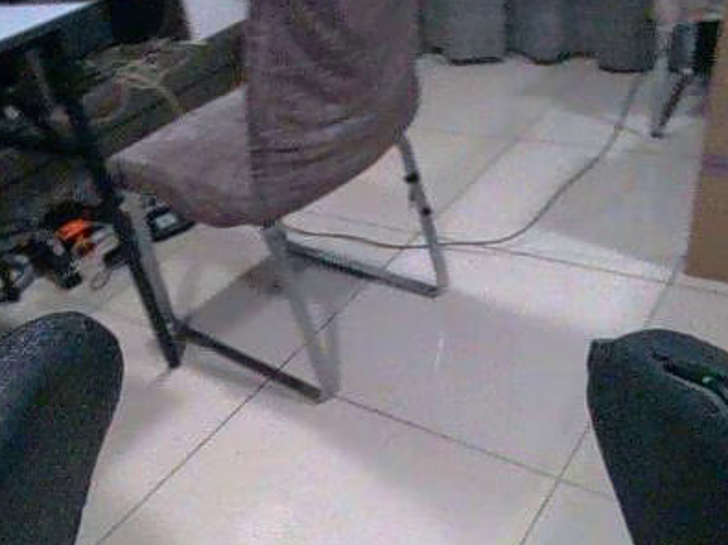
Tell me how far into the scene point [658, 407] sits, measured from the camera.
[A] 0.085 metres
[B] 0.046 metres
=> A
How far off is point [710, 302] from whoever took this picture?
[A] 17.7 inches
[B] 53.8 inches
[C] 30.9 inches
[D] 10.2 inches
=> B
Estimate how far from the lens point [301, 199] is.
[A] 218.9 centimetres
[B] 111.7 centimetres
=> B
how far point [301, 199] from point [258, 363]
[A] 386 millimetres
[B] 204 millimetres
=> A
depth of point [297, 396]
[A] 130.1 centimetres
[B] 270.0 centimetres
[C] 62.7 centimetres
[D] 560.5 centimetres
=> A
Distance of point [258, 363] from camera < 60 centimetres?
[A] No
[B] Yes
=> A
